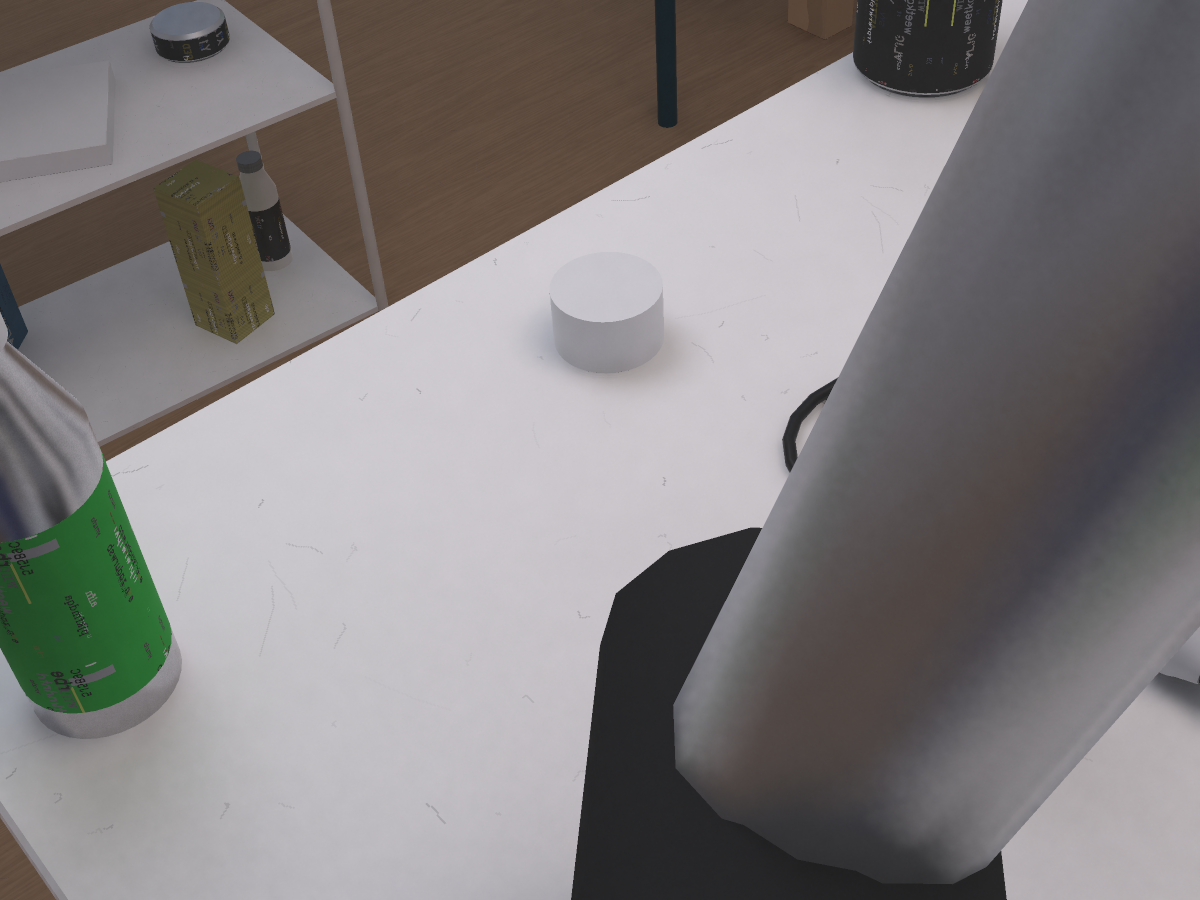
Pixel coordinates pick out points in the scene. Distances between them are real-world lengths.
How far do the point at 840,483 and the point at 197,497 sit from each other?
40.3 cm

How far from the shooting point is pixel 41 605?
46.4 centimetres

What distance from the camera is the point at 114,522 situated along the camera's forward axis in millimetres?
472

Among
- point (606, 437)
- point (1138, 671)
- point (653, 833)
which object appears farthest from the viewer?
point (606, 437)

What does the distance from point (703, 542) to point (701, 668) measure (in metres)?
0.054

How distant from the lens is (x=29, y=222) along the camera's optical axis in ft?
4.882

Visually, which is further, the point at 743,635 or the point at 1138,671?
the point at 743,635

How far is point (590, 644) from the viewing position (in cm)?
53.2

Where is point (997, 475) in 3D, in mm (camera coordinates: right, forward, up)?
(58, 218, -4)

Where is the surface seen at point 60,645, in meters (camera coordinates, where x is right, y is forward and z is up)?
(-0.173, 0.478, -0.063)

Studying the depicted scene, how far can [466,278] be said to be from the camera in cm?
68.9

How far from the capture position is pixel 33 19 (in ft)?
7.997

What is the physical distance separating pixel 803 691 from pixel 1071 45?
0.124m

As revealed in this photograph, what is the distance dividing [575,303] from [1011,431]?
16.66 inches

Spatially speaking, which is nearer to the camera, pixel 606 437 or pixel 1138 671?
pixel 1138 671

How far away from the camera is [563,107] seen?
7.092ft

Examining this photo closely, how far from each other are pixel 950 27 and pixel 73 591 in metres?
0.512

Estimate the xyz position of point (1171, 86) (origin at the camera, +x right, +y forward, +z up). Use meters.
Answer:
(0.068, 0.177, 0.043)

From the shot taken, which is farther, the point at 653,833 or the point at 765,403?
the point at 765,403

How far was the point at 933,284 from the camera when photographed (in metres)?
0.219

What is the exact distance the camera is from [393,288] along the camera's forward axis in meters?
1.875

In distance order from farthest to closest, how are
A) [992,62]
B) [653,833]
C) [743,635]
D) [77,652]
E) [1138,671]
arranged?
[992,62] > [77,652] > [653,833] > [743,635] > [1138,671]

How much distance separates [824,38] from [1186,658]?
1.900 metres
